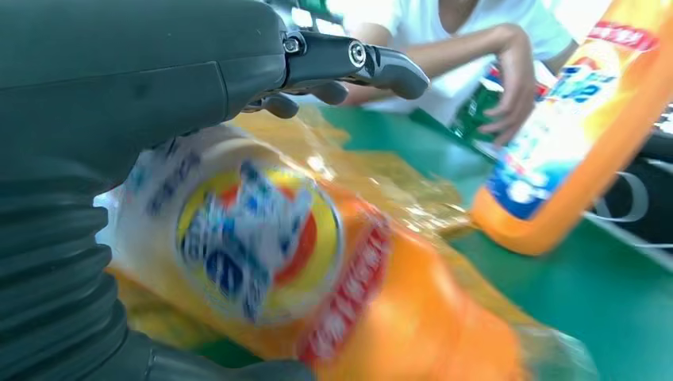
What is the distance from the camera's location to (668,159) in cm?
42.5

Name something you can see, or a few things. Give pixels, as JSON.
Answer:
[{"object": "bottle label", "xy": [255, 238]}]
